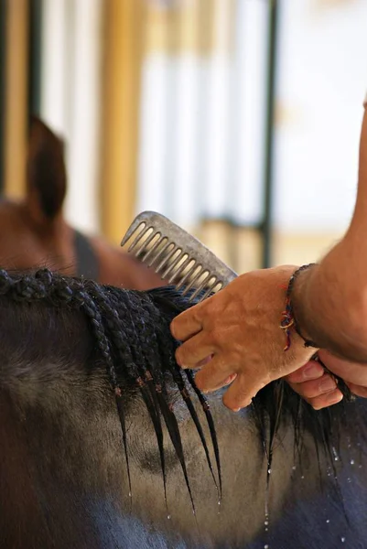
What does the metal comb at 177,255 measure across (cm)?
4.4 cm.
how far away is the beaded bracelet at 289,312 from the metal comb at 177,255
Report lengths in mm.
163 mm.
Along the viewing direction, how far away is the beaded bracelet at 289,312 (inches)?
37.3 in.
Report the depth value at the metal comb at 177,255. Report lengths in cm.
108.1 cm.
